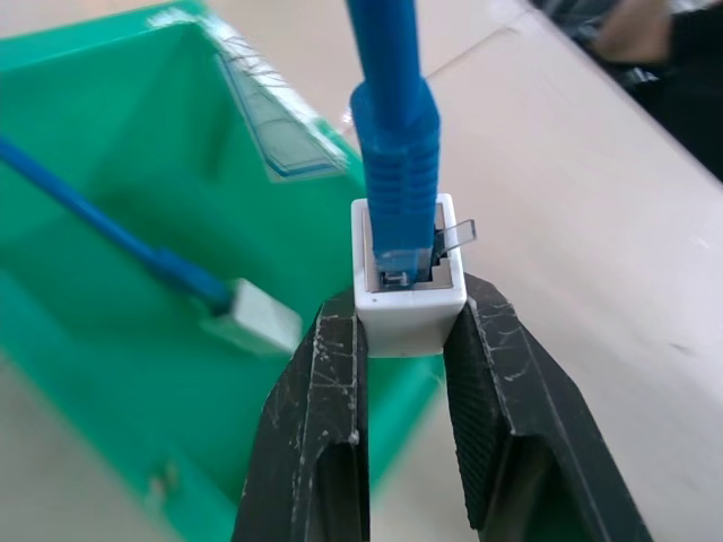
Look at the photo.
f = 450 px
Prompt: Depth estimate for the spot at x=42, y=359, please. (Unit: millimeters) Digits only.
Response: 102

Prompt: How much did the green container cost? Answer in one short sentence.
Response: The photo can't tell us what the green container cost.

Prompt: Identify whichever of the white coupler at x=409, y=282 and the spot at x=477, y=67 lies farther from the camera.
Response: spot at x=477, y=67

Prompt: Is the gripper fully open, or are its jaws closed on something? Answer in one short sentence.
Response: The gripper's jaws are closed on something.

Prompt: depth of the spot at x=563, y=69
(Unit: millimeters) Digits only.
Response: 480

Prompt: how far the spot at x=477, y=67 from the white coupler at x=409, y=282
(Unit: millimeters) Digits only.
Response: 373

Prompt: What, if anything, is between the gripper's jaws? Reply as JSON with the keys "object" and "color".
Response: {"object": "connector block", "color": "white"}

